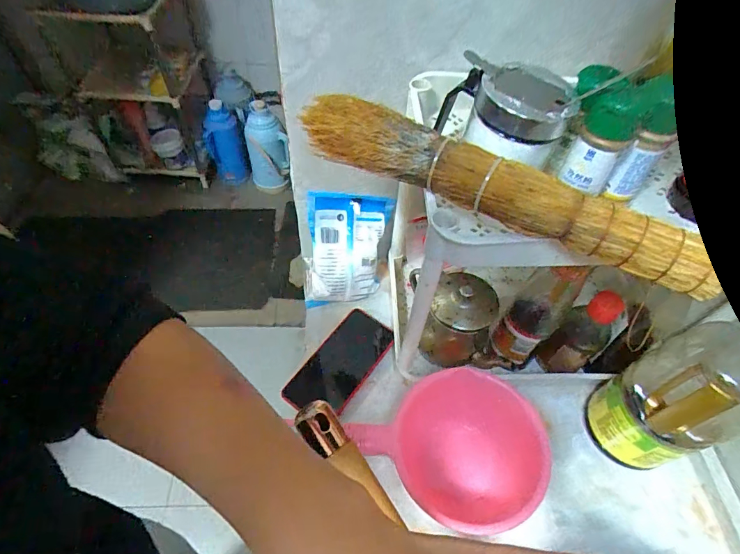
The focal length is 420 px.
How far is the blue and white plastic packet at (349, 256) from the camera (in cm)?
60.6
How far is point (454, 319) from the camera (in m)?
0.49
